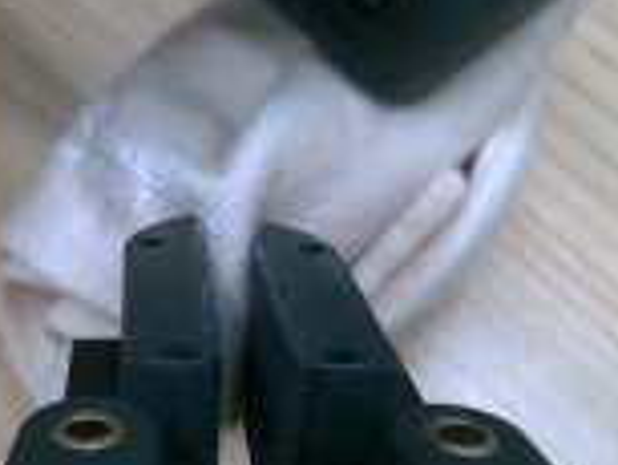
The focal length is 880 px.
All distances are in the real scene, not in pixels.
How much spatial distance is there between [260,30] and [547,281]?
60mm

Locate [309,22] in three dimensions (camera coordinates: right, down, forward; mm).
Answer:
(0, -25, 107)

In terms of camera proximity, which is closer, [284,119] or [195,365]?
[195,365]

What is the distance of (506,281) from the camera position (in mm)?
142

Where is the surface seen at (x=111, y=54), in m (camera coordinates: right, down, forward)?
(-0.036, -0.032, 0.157)

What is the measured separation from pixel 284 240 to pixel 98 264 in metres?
0.022

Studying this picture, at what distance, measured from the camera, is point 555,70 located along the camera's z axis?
16.7cm

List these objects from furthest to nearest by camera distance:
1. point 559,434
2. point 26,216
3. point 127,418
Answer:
point 559,434, point 26,216, point 127,418

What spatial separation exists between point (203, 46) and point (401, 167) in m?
0.031

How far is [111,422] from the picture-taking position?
68 millimetres

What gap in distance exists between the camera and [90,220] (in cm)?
10.0

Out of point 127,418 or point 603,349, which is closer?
point 127,418

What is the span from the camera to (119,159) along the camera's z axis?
0.100 m

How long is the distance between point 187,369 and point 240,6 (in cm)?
5.7

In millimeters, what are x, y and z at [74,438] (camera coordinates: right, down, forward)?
(-18, 16, 65)

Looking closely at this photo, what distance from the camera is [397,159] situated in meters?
0.120

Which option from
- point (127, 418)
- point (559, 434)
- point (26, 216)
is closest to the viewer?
point (127, 418)

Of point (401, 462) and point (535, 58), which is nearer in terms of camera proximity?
point (401, 462)

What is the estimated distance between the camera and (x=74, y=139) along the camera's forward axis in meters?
0.104

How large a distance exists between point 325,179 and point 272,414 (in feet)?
0.122

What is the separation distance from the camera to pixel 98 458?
6.3cm

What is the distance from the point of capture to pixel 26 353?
0.386ft

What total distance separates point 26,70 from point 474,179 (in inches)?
3.26
